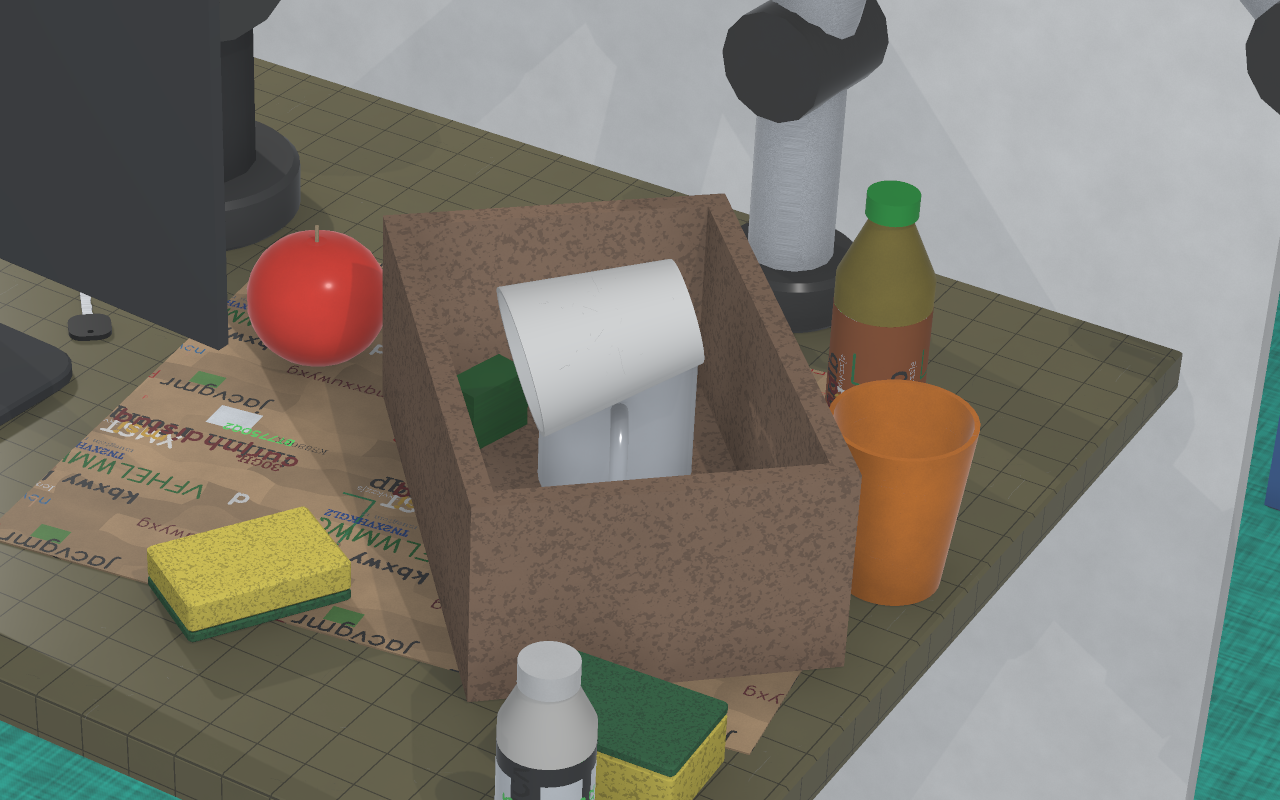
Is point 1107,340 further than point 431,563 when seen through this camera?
Yes

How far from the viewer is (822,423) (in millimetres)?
1697

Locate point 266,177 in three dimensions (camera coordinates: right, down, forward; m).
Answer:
(-0.236, -0.141, 2.076)

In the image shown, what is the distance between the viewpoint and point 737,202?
7.550 feet

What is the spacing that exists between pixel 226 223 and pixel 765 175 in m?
0.343

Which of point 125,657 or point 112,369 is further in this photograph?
point 112,369

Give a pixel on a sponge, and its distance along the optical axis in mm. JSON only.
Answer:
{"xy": [248, 573], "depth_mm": 1725}

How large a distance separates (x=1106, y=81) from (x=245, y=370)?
587 mm

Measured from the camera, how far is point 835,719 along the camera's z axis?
5.523 ft

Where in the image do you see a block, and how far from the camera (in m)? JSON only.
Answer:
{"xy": [494, 399], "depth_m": 1.868}

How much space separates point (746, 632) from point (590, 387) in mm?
152

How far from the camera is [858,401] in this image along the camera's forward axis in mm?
1767

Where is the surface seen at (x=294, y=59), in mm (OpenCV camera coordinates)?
(-259, -255, 2456)

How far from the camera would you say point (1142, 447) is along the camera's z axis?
2217 millimetres

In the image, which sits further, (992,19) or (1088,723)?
(1088,723)

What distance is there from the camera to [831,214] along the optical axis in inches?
78.62

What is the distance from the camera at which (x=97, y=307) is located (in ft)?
6.562

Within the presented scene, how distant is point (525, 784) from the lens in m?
1.537

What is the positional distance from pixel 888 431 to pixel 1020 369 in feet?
0.742
